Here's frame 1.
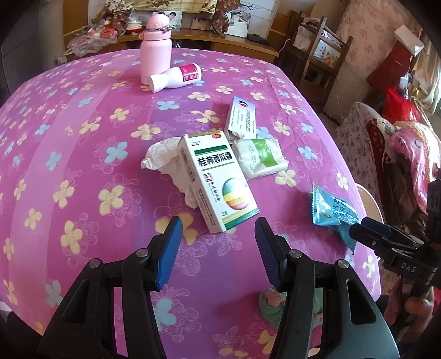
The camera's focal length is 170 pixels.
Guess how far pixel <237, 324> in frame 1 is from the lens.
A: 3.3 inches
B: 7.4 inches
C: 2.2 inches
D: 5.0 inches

D

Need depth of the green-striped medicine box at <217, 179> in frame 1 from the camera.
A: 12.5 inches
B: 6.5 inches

B

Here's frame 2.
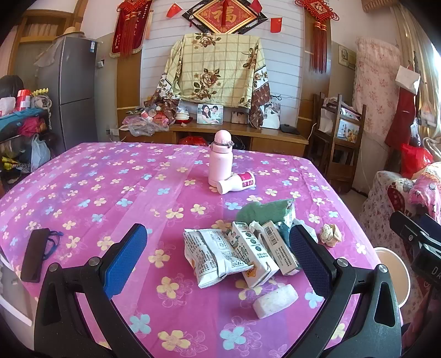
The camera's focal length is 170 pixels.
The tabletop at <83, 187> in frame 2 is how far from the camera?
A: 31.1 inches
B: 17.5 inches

B

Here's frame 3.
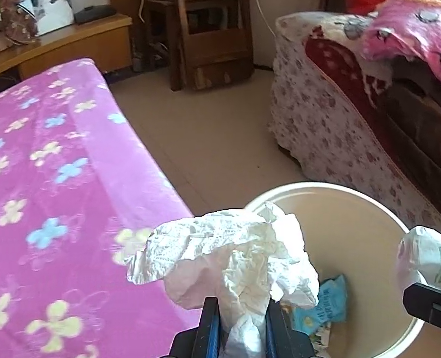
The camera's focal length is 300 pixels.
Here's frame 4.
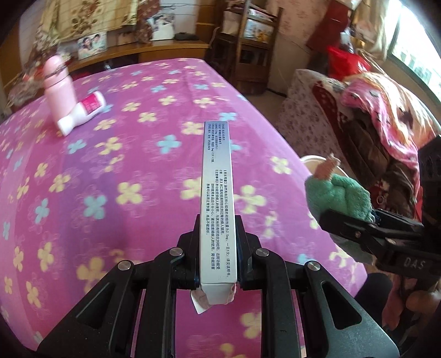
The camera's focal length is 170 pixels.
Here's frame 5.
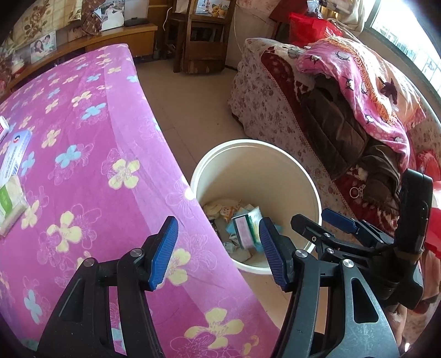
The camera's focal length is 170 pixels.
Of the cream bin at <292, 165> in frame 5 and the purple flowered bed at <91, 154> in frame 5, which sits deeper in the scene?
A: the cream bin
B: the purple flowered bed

A

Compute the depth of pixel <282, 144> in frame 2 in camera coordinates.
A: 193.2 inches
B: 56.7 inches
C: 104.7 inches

B

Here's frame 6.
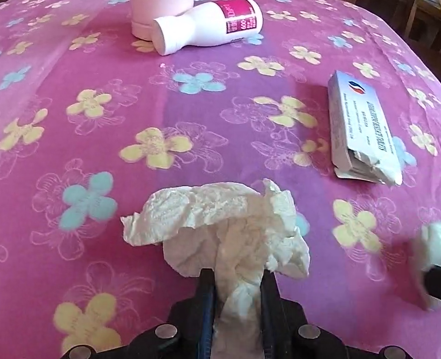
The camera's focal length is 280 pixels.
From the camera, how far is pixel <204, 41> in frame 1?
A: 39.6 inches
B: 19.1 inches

A

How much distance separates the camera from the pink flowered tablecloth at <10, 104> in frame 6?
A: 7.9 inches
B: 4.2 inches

A

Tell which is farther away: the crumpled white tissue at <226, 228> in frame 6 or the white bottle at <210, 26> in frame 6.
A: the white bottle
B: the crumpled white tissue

A

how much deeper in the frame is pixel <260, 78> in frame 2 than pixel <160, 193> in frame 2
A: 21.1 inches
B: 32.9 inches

B

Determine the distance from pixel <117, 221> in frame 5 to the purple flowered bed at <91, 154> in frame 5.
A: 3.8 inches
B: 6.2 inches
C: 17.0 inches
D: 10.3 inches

A

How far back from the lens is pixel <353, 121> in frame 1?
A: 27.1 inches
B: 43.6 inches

A

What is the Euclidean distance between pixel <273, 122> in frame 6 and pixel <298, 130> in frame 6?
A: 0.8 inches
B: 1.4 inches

A

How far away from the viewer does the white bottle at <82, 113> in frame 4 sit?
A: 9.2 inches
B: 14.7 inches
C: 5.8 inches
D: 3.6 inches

A

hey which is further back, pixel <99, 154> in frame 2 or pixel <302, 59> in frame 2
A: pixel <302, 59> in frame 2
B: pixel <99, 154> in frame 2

A

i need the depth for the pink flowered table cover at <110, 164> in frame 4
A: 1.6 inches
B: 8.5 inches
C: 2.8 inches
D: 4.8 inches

B

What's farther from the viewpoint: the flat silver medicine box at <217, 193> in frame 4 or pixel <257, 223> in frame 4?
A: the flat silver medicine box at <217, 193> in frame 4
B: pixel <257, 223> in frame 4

B

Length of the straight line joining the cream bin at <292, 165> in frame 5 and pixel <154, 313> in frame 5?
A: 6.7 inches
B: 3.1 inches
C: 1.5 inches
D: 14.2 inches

D

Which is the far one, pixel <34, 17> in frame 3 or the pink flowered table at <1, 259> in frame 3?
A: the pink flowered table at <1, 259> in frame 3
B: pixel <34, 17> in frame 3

B

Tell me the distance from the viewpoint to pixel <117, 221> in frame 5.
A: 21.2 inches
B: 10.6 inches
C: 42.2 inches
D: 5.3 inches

D

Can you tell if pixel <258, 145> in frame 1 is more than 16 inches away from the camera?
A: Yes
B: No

B

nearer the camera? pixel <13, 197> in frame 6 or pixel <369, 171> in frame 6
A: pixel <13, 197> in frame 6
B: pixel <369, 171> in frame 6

A

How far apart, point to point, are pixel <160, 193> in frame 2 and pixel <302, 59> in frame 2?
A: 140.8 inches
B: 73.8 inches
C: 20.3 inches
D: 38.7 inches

B

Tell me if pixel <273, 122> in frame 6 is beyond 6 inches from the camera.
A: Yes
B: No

A

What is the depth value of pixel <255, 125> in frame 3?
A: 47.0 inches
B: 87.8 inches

A

